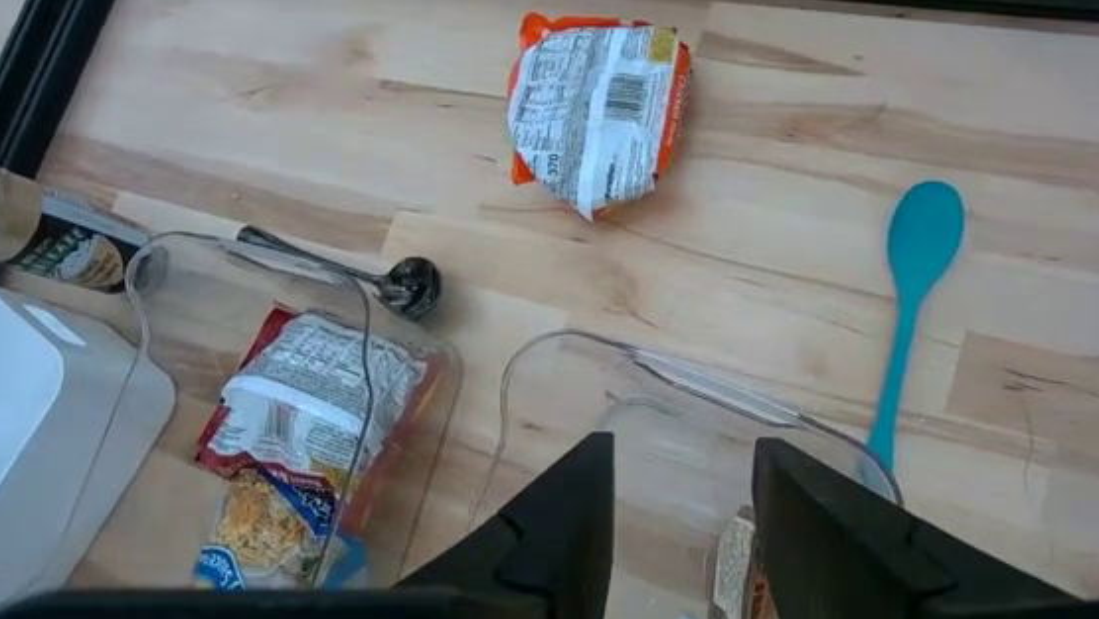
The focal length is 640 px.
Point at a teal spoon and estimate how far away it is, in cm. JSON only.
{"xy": [914, 291], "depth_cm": 33.8}
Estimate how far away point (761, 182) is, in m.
0.377
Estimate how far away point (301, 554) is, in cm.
34.3
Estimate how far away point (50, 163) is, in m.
0.556
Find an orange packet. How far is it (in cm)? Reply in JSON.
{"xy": [593, 107], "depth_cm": 37.0}
